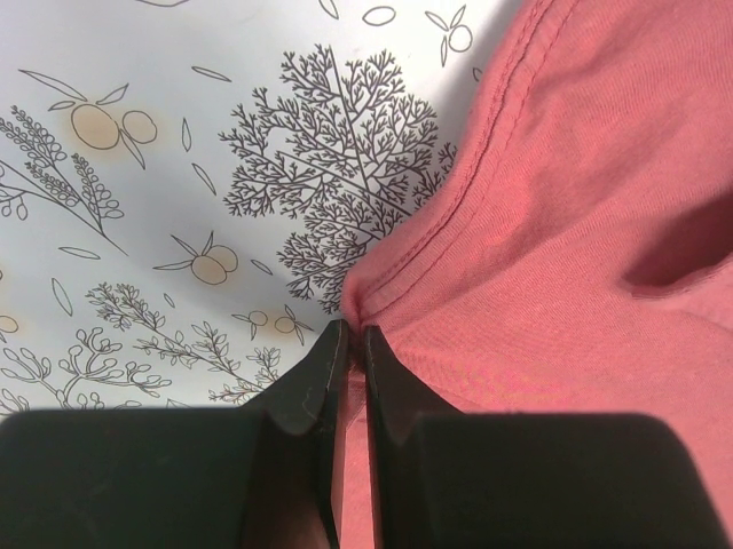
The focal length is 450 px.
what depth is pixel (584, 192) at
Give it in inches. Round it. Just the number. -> 5
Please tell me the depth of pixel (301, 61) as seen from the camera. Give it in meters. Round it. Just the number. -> 0.11
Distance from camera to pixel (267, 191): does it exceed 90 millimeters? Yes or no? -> Yes
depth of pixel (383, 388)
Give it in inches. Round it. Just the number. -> 4
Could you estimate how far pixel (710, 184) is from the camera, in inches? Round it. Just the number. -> 5
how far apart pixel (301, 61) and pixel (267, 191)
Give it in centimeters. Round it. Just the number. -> 3
